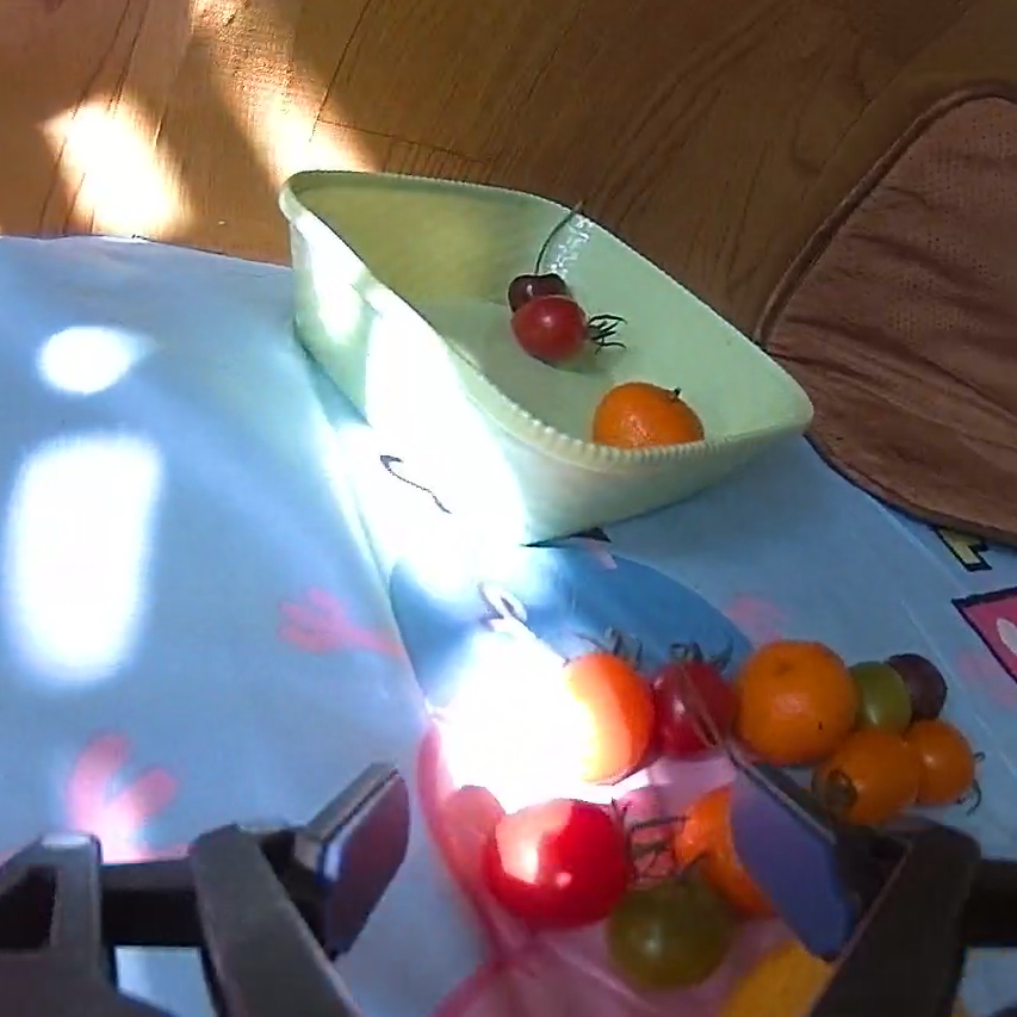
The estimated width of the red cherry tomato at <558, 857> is 3.1 cm.
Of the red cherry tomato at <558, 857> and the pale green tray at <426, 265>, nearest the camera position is the red cherry tomato.
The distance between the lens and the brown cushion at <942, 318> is 55.2 cm.
